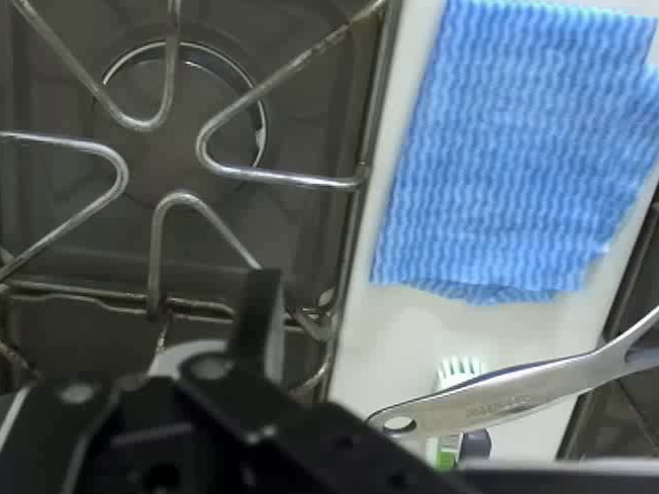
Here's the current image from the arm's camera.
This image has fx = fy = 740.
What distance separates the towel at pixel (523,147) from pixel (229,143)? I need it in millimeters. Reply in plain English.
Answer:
The real-world distance between the towel at pixel (523,147) and pixel (229,143) is approximately 162 millimetres.
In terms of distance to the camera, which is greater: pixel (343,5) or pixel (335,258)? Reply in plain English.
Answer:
Of the two, pixel (343,5) and pixel (335,258), the farther is pixel (335,258).
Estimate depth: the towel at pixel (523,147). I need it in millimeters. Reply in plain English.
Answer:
The range from the camera to the towel at pixel (523,147) is 407 millimetres.
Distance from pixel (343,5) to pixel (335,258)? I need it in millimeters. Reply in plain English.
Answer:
Going straight from pixel (335,258) to pixel (343,5) covers 153 millimetres.
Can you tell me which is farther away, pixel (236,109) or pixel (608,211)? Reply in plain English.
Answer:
When pixel (236,109) and pixel (608,211) are compared by camera distance, the farther is pixel (608,211).
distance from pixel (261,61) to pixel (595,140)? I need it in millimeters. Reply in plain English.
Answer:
The direct distance between pixel (261,61) and pixel (595,140) works out to 189 millimetres.
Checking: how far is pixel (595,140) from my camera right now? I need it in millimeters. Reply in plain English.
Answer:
The photo places pixel (595,140) at a depth of 405 millimetres.
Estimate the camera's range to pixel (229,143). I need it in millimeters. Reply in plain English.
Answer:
Judging by eye, pixel (229,143) is 409 millimetres from the camera.
